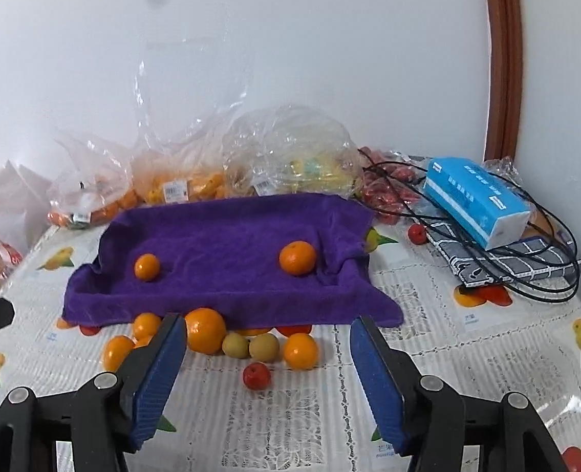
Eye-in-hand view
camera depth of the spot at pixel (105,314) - 30.8 centimetres
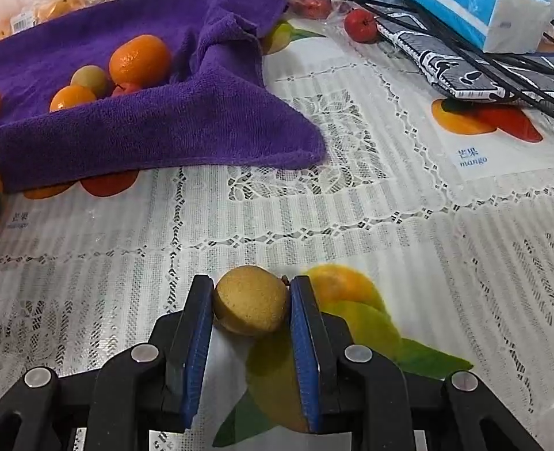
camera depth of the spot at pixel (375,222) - 14.6 centimetres
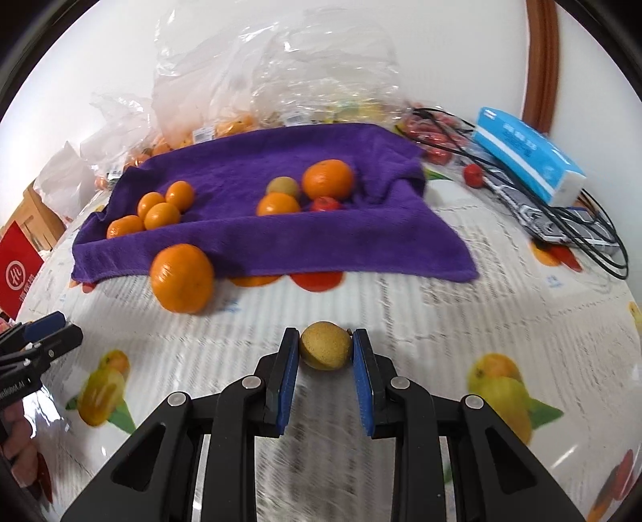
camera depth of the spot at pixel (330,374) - 11.8 centimetres
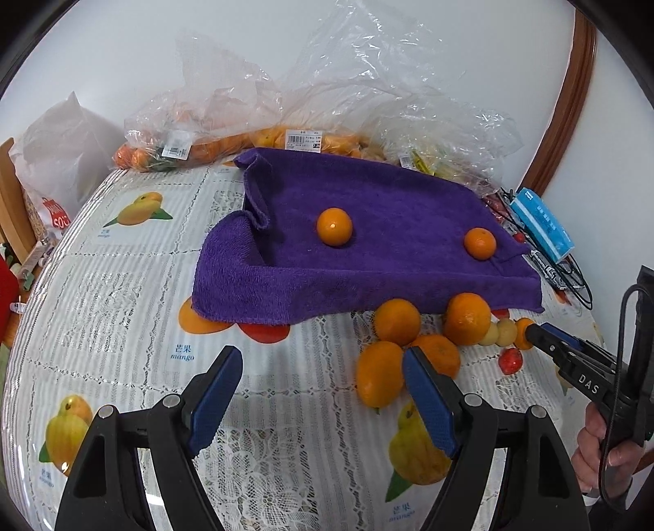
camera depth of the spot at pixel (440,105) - 24.0 centimetres
